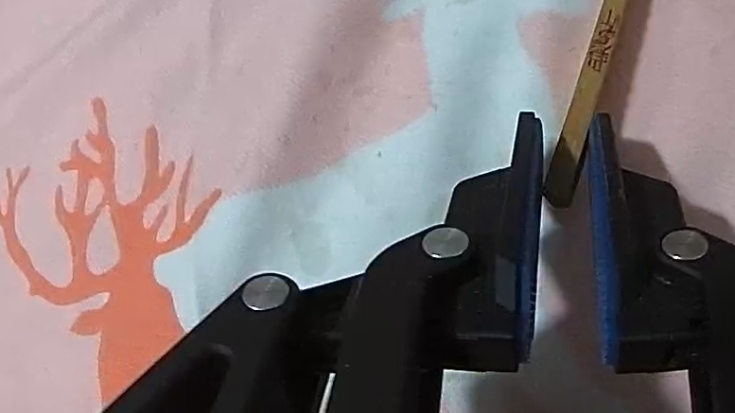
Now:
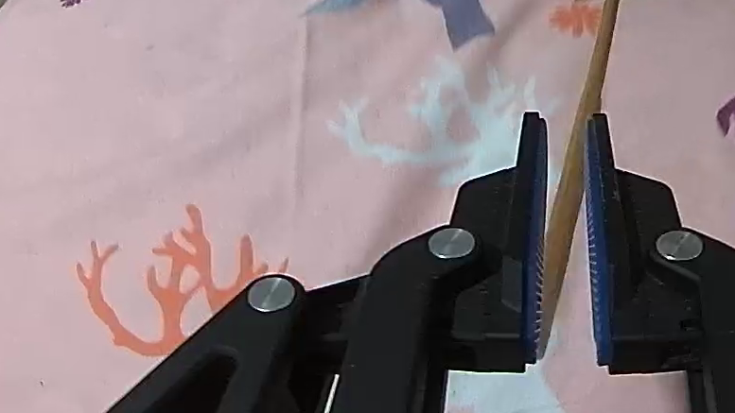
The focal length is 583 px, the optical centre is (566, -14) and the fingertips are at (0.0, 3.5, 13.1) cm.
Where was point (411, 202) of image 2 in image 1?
[346, 47]
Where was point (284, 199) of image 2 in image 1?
[195, 68]
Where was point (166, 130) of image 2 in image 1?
[78, 13]
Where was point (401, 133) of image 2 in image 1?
out of view
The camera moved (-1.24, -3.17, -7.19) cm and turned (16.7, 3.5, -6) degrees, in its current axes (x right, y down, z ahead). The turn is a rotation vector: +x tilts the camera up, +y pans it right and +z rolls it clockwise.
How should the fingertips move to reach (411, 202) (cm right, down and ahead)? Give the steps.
Same point in image 1: (346, 47)
Lens distortion: noticeable, but triangulation still works here
Without the rotation = (346, 47) rotated by (-16.7, -3.5, 6) degrees = (271, 205)
Disparity in x = 271 − 411 = -140 px
Pixels from centre = 271 − 566 = -295 px
Depth = (focal length × move right − pixels from centre × move ahead) ÷ disparity = (583 × (-1.24) − (-295) × (-7.19)) ÷ (-140) = (-722.92 − 2121.05) ÷ (-140) = -2843.97 ÷ (-140) = 20.3 cm
Right of the camera ≈ -5.8 cm
Down from the camera ≈ 8.1 cm
From the fingertips = (right, down, depth) − fingertips = (-5.8, 8.1, 20.3) − (0.0, 3.5, 13.1) = (-5.8, 4.6, 7.2) cm
Between the fingers? no
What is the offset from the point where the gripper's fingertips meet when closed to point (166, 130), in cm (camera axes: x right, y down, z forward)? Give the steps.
Same point in image 1: (78, 13)
Lens distortion: too large to triangulate
Depth ≈ 21.8 cm
Right of the camera ≈ -18.5 cm
Down from the camera ≈ 6.7 cm
From the fingertips = (right, down, depth) − fingertips = (-18.5, 6.7, 21.8) − (0.0, 3.5, 13.1) = (-18.5, 3.2, 8.7) cm
Between the fingers? no
